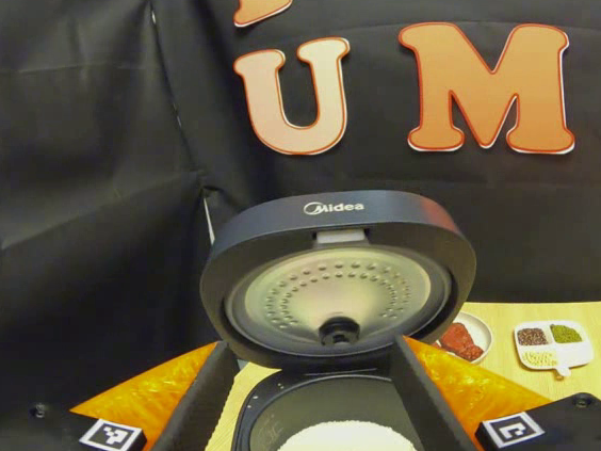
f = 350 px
Please give distance of the surface at (169, 77) from the surface at (178, 224).

0.550 m

I want to know how far the surface at (270, 225) is from the camera.

0.215 m

Which object has the greater depth, the surface at (359, 45) or the surface at (178, 224)?

The surface at (178, 224)

Need depth of the surface at (336, 260) from the camera.

0.253 m

the surface at (179, 63) vs the surface at (461, 3), which is further away

The surface at (179, 63)

